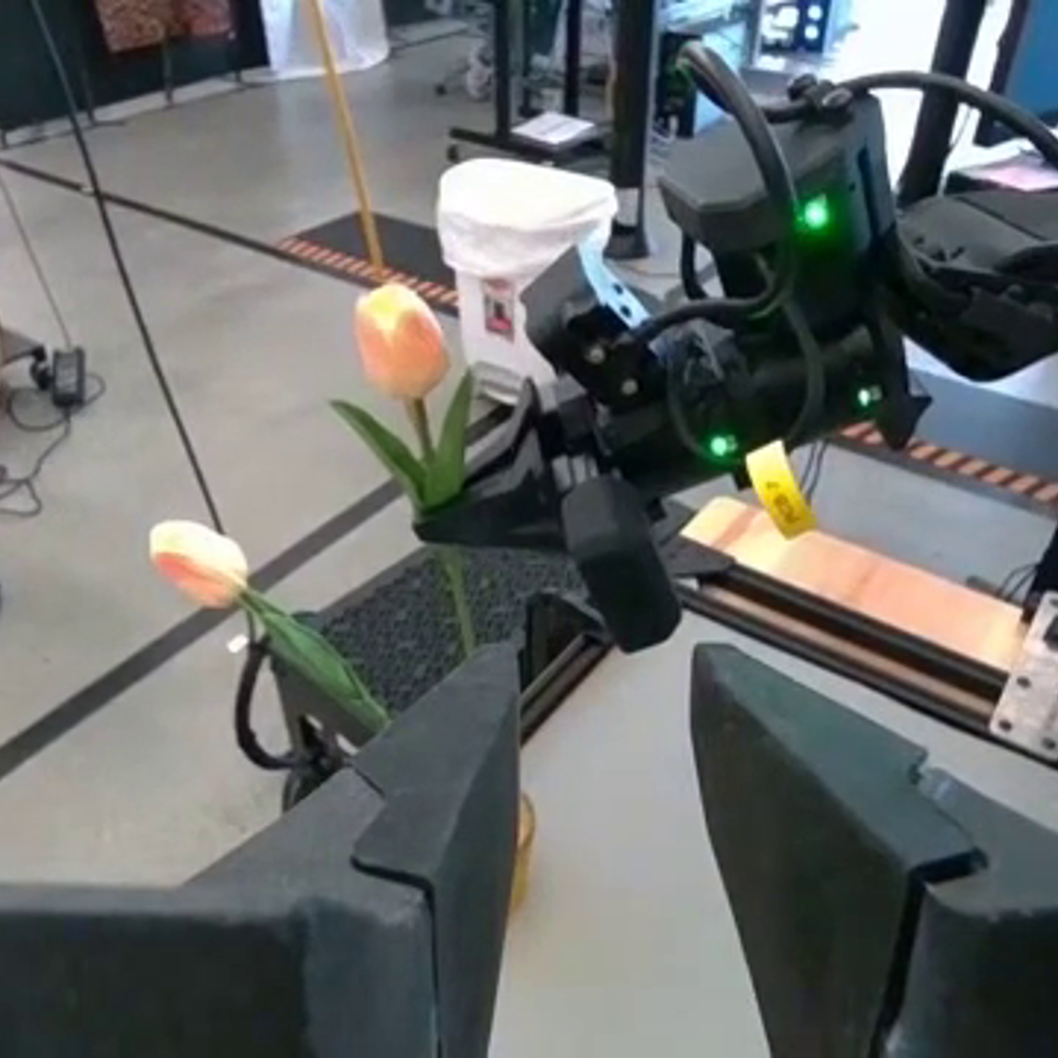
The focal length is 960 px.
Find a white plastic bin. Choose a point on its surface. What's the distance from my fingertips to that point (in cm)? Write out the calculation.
Where the fingertips would meet: pixel (607, 704), depth ≈ 11.0 cm
White plastic bin: pixel (521, 210), depth ≈ 230.5 cm
Ahead = object depth - fingertip depth = 230.5 - 11.0 = 219.5 cm
Right of the fingertips ≈ -0.4 cm
Down from the fingertips ≈ -81.3 cm
Straight-line distance = √(ahead² + right² + down²) = √(219.5² + (-0.4)² + (-81.3)²) = 234.1 cm
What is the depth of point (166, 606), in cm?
208.9
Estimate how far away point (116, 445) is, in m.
2.613
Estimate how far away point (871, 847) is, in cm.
6.6
